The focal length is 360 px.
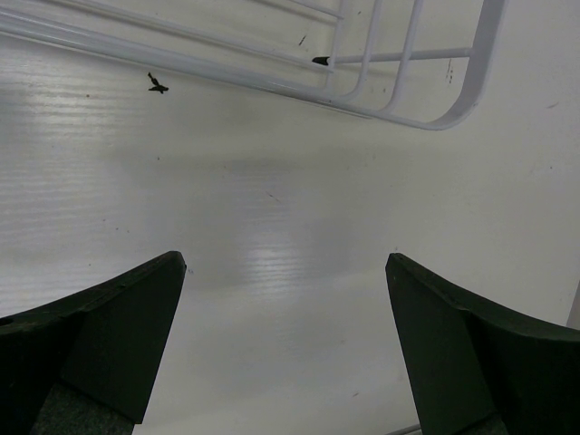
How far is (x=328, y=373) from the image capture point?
296 mm

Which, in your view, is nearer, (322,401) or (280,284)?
(280,284)

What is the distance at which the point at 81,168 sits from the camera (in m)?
0.19

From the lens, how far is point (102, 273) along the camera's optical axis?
0.21m

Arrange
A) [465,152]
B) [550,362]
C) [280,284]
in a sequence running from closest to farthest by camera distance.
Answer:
[550,362] < [280,284] < [465,152]

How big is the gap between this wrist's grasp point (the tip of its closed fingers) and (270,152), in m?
0.10

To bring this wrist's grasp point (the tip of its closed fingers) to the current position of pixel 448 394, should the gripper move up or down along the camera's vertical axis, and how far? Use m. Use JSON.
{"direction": "down", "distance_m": 0.025}

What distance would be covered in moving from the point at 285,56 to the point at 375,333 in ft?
0.75

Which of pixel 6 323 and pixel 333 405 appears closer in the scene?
pixel 6 323

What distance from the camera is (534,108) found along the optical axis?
29.7 cm

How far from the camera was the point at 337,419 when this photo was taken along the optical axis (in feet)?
1.03

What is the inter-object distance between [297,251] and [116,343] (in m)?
0.16

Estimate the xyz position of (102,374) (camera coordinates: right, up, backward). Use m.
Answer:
(-0.051, -0.042, -0.093)

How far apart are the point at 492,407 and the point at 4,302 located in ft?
0.78

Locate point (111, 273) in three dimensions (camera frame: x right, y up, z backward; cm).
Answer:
(-11.1, -3.5, -21.1)

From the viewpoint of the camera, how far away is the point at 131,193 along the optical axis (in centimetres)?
20.3

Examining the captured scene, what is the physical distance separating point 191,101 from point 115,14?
0.176 feet

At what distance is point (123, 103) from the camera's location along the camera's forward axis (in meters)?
0.19

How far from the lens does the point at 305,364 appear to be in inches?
11.20

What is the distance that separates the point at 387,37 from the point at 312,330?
217 mm

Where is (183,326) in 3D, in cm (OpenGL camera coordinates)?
(-7.7, -7.5, -23.7)

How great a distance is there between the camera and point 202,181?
8.48 inches

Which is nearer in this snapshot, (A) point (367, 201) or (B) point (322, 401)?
(A) point (367, 201)

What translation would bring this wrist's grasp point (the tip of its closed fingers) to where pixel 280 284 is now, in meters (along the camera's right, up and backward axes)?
(-0.007, -0.030, -0.106)

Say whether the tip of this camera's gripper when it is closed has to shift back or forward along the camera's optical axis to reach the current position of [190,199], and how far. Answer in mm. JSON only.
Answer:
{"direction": "forward", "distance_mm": 67}

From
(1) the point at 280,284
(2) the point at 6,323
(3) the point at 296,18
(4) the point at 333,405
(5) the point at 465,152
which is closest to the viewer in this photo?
(2) the point at 6,323

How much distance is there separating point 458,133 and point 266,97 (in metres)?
0.16
